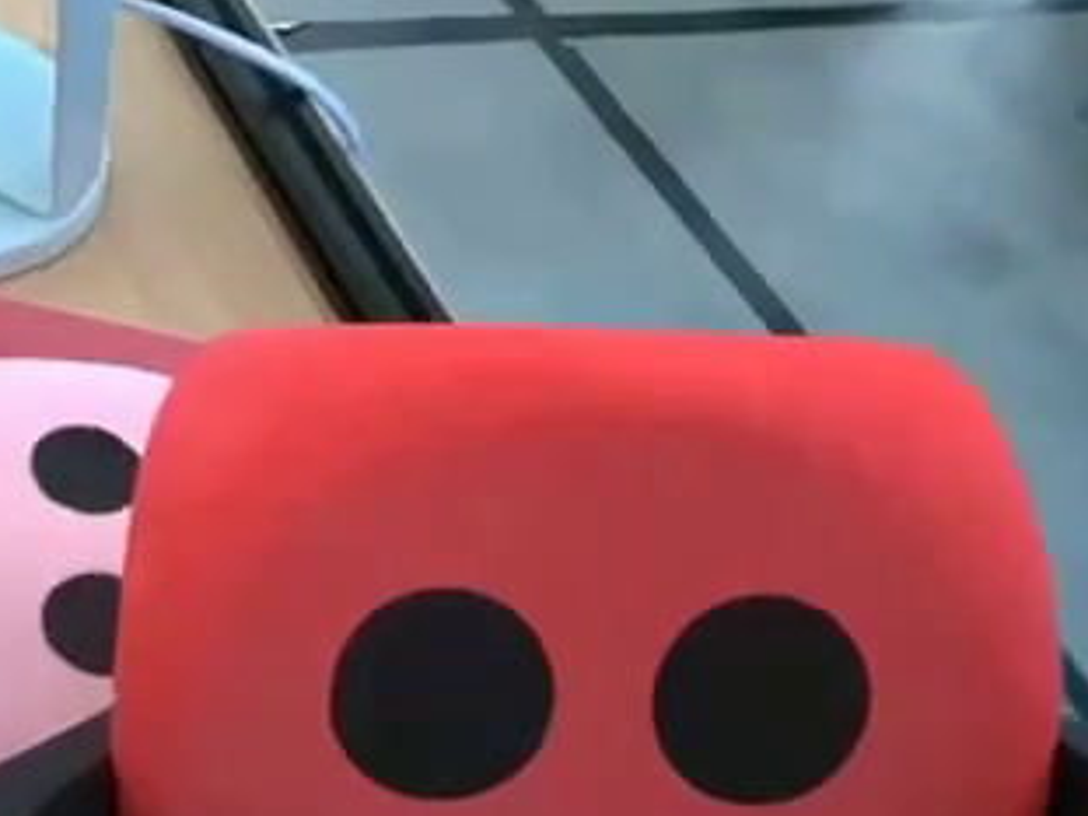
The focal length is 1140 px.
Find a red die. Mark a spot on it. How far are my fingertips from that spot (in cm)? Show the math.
Where the fingertips would meet: at (590, 759), depth ≈ 10.9 cm
Red die: at (592, 670), depth ≈ 9.4 cm
Forward = object depth − fingertip depth = 9.4 − 10.9 = -1.5 cm
Right of the fingertips ≈ -0.1 cm
Down from the fingertips ≈ -1.0 cm
Total distance = √(forward² + right² + down²) = √((-1.5)² + (-0.1)² + (-1.0)²) = 1.8 cm
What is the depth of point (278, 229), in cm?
33.6
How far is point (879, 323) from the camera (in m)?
1.93
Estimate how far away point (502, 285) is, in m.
1.67
